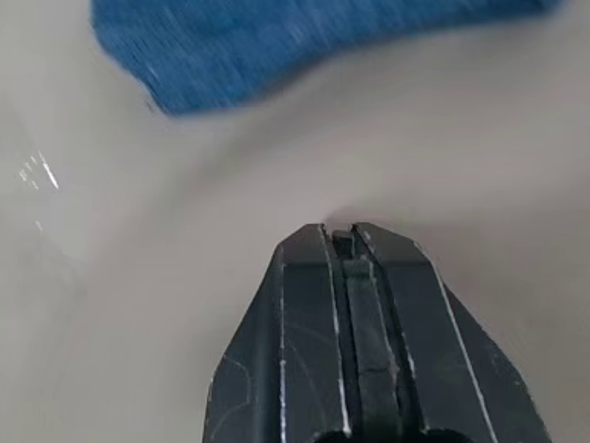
- 3D distance between the spot at (397,13) and the spot at (13,232): 9.1 centimetres.
- estimated depth of the spot at (304,150): 10.5 centimetres.
- the spot at (149,204) distance to camera: 11.5 centimetres.
